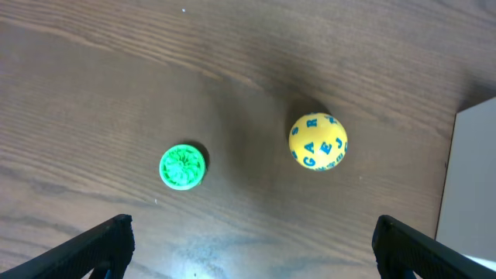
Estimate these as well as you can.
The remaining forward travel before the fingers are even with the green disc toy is 6.8 in.
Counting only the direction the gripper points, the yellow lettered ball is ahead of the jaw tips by 6.7 in.
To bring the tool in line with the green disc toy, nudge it left.
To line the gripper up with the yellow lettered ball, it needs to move 2.8 in right.
